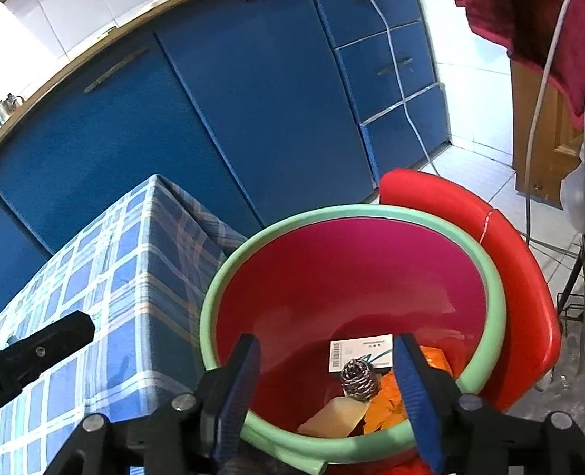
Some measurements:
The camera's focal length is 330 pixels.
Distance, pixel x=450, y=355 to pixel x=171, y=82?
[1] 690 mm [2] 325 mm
1
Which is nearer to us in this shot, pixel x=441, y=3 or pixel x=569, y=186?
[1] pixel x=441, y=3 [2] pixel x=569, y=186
2
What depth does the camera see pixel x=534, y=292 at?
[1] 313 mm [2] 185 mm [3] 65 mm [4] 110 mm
2
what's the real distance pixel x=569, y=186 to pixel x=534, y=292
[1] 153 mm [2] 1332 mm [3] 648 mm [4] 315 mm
1
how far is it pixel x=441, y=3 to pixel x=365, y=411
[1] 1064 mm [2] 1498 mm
1
